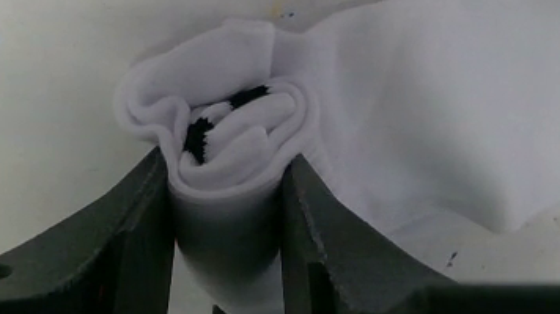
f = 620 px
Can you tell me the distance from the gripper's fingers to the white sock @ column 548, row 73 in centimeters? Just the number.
10
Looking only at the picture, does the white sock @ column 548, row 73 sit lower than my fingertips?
no
